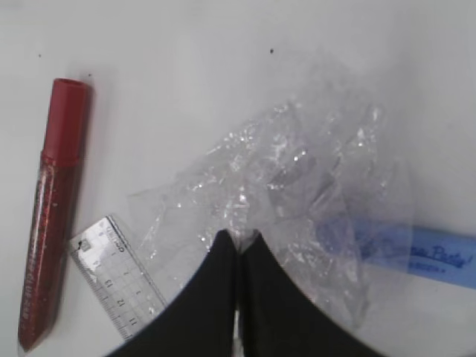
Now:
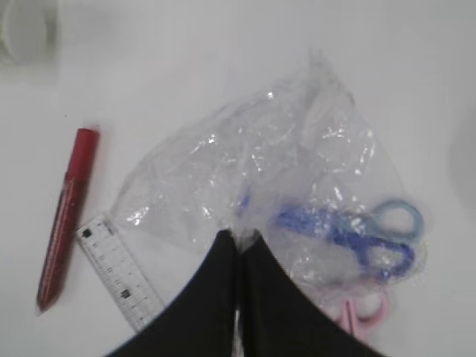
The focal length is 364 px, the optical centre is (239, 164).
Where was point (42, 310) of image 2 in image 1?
[27, 350]
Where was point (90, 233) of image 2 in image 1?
[89, 246]
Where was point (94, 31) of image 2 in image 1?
out of view
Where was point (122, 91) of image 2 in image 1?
[128, 11]
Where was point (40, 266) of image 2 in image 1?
[24, 286]
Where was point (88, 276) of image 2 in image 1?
[91, 305]
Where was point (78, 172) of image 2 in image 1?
[60, 153]
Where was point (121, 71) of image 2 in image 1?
out of view
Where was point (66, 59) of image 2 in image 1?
out of view
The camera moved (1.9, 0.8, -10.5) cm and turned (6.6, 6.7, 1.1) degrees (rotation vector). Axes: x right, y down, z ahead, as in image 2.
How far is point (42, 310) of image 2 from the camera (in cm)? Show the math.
In image 1: (27, 350)
Lens distortion: small
With the camera's turn undone = (27, 350) rotated by (-6.6, -6.7, -1.1) degrees = (-49, 431)
Parallax in y = 431 − 310 = 121 px
Pixels from centre = 431 − 164 = 267 px
Depth = (focal length × move down − pixels from centre × move ahead) ÷ parallax = (364 × 0.8 − 267 × (-10.5)) ÷ 121 = (291.2 − (-2803.5)) ÷ 121 = 3094.7 ÷ 121 = 25.6 cm
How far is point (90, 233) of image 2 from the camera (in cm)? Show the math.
In image 1: (89, 246)
Lens distortion: small
With the camera's turn undone = (89, 246) rotated by (-6.6, -6.7, -1.1) degrees = (32, 301)
Parallax in y = 301 − 233 = 68 px
Pixels from centre = 301 − 164 = 137 px
Depth = (focal length × move down − pixels from centre × move ahead) ÷ parallax = (364 × 0.8 − 137 × (-10.5)) ÷ 68 = (291.2 − (-1438.5)) ÷ 68 = 1729.7 ÷ 68 = 25.4 cm
